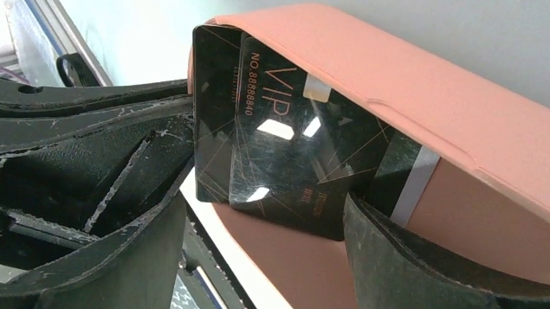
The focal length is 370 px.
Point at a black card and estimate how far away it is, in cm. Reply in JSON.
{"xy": [216, 40], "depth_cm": 11.8}
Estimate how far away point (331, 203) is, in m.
0.144
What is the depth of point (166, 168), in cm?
15.8
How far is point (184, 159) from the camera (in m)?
0.159
